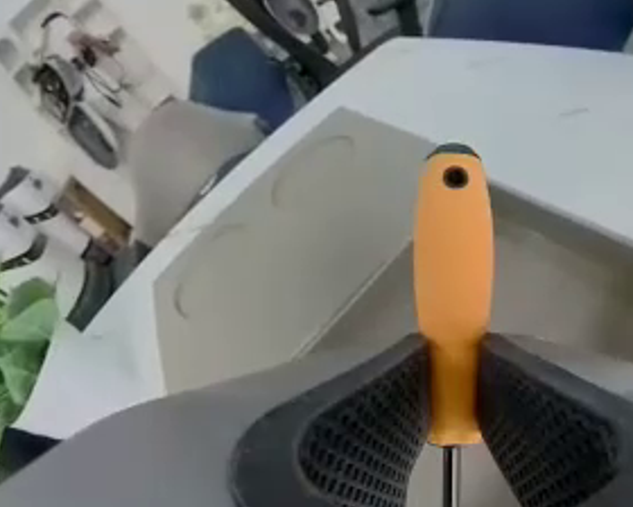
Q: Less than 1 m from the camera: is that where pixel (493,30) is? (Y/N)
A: Y.
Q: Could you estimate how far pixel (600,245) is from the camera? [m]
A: Approx. 0.127 m.
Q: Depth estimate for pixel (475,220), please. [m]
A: Approx. 0.103 m.
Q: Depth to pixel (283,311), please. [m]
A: Approx. 0.215 m.
